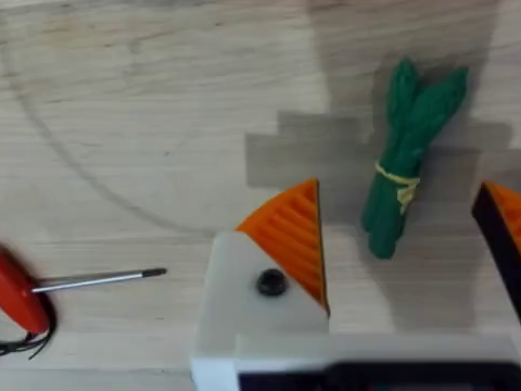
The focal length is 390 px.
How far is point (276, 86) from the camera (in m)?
0.21
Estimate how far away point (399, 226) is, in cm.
21.2
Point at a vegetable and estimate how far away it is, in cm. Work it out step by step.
Pixel: (410, 153)
Endpoints: (377, 256), (429, 83)
Size in the image = sqrt((429 - 377)^2 + (256 - 83)^2) = 181 px
Actual size: about 9.4 cm
Distance from the camera = focal length * actual size / size in the image = 390 * 9.4 / 181 = 20.3 cm
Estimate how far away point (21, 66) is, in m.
0.22
